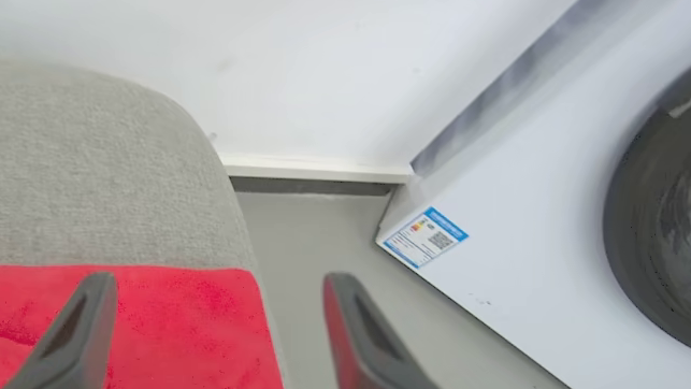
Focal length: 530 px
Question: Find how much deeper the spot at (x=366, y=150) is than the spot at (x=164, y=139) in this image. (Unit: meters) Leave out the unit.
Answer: 0.45

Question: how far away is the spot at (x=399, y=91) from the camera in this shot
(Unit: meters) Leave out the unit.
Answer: 0.69

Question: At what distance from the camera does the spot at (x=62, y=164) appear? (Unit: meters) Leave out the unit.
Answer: 0.26

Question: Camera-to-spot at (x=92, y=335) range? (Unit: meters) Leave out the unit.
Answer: 0.08

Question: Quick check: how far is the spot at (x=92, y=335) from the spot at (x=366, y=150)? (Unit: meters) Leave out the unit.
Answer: 0.70

